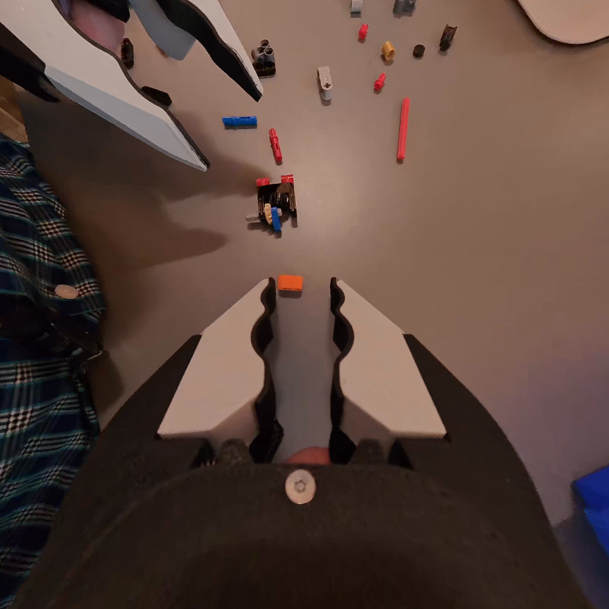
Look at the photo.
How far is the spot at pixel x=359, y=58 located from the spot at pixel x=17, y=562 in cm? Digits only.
35.7
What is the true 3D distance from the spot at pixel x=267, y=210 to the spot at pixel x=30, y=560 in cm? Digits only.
21.5
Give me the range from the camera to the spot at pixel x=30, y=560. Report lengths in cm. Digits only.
12.3
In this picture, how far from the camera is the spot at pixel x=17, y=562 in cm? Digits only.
11.8
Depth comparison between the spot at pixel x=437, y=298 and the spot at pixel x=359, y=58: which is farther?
spot at pixel x=359, y=58
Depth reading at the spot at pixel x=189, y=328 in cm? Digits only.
16.4
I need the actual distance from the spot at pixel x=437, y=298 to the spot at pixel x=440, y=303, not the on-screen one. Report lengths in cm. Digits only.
0.4
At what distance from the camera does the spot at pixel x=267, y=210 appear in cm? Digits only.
16.4
